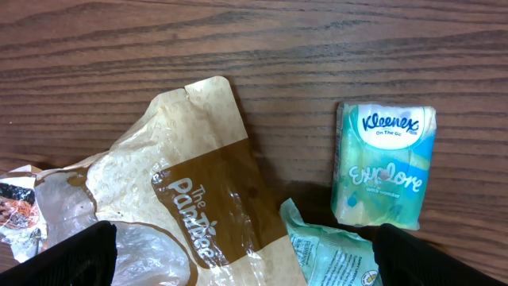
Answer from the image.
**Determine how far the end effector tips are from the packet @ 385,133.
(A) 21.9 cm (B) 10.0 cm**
(B) 10.0 cm

